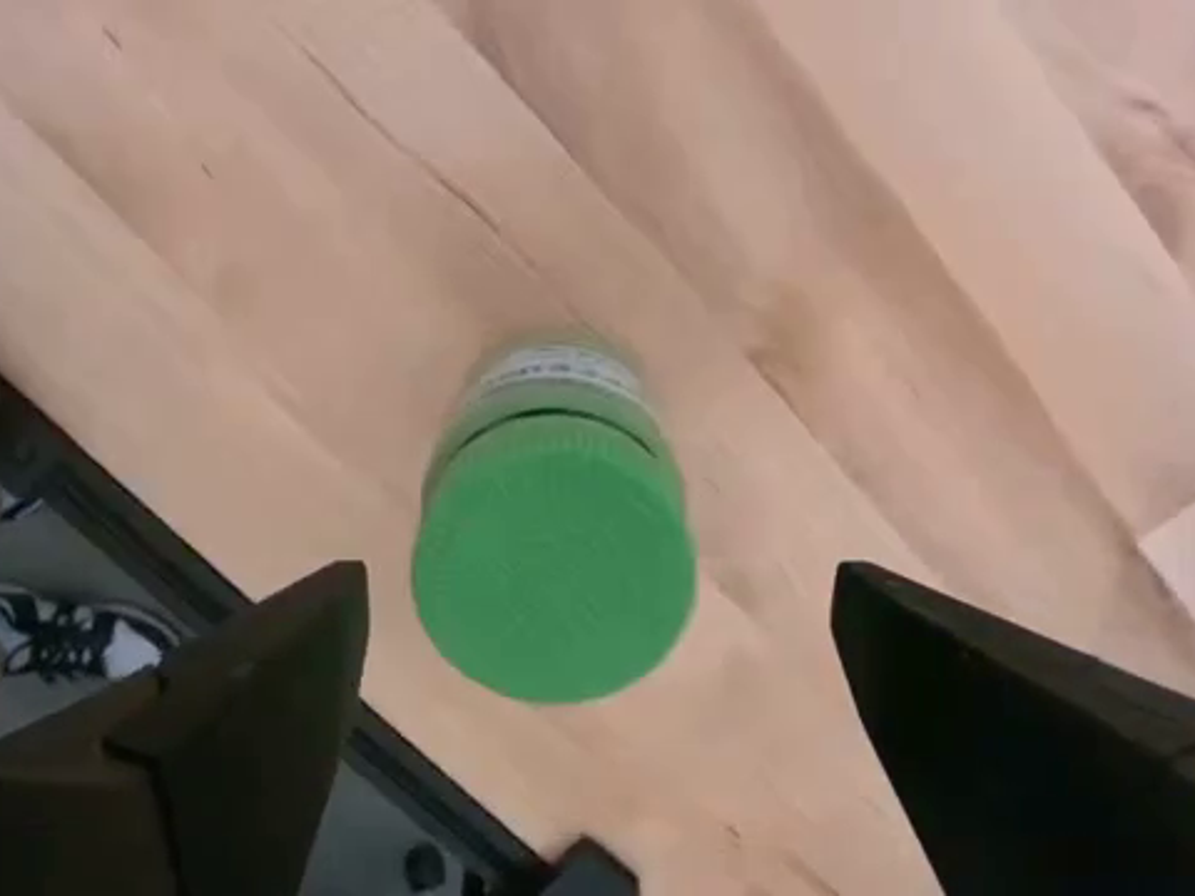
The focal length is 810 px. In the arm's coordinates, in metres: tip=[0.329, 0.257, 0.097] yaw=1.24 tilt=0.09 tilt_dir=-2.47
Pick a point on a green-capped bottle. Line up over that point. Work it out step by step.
Green-capped bottle: pixel (556, 548)
Going straight down, the gripper lands at: (607, 554)
Offset right in the image ≈ -0.008 m
Offset up in the image ≈ 0.001 m
Image right, in the arm's axes = (cos(yaw), sin(yaw)) = (cos(1.24), sin(1.24)) = (0.325, 0.946)
Image up, in the arm's axes = (-sin(yaw), cos(yaw)) = (-0.946, 0.325)
Move = offset right * image right + offset up * image up = -0.008 * (0.325, 0.946) + 0.001 * (-0.946, 0.325) = (-0.004, -0.007) m
Target = tip + move = (0.329, 0.257) + (-0.004, -0.007) = (0.325, 0.250) m
Distance to move = sqrt((-0.004)^2 + (-0.007)^2) = 0.008 m
Lined up before moving (within 0.02 m)? 0.008 < 0.02, so yes
